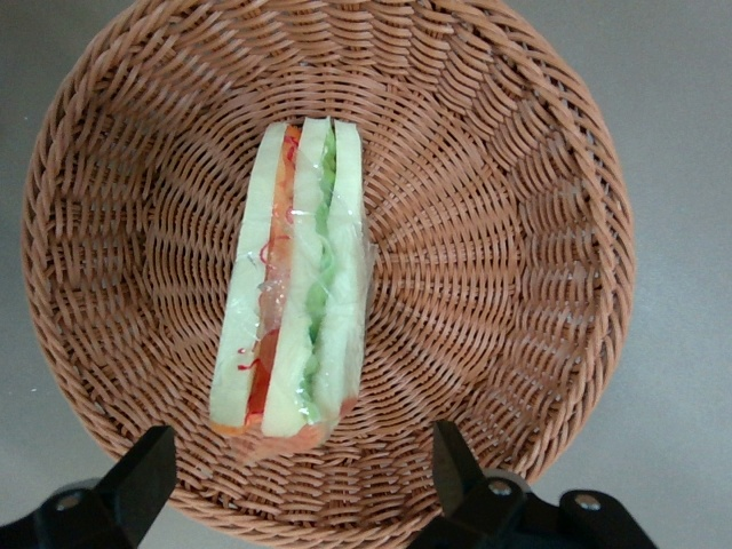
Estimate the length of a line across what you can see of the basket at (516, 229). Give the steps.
True span ≈ 29.0 cm
Edge pixels: (23, 274), (634, 274)
Span in pixels = 634 - 23 = 611 px
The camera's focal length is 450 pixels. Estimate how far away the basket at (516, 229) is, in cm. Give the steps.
Depth = focal length × true span / span in pixels = 450 × 29.0 / 611 = 21.4 cm
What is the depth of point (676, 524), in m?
0.276
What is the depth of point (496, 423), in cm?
23.5
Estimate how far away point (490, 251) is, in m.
0.240
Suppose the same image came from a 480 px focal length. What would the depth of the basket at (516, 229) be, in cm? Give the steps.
Depth = focal length × true span / span in pixels = 480 × 29.0 / 611 = 22.8 cm
